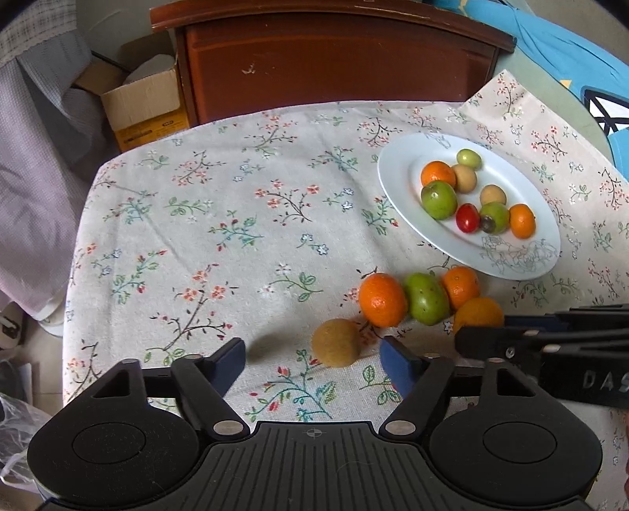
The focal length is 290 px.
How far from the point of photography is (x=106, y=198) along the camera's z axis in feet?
0.765

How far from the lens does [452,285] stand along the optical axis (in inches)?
6.88

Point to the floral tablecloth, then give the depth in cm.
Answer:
(220, 235), 21.5 cm

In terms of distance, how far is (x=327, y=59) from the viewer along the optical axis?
273 mm

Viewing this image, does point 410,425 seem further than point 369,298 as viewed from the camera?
No

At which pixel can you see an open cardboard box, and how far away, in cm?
[144, 105], 33.1 cm

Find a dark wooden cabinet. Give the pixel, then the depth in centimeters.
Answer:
(337, 66), 28.4 centimeters

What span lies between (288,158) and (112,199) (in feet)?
0.597

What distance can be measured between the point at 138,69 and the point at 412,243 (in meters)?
0.611

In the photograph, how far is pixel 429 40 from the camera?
0.268 m

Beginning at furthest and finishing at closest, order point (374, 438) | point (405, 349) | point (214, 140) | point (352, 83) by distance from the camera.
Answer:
point (352, 83) > point (214, 140) > point (405, 349) > point (374, 438)

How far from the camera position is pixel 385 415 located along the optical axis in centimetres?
14.6

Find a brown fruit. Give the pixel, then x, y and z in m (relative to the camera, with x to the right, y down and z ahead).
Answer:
(335, 343), at (0.011, 0.037, 0.150)

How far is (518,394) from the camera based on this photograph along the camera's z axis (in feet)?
0.219

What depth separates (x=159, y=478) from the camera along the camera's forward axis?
4.0cm

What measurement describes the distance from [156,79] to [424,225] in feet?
1.343

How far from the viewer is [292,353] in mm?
167

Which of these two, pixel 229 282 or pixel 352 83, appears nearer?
pixel 229 282

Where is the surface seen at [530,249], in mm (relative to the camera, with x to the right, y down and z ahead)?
(195, -20, 213)

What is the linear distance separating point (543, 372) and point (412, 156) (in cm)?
24.7

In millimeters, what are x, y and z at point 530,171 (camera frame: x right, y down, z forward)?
(290, -135, 300)
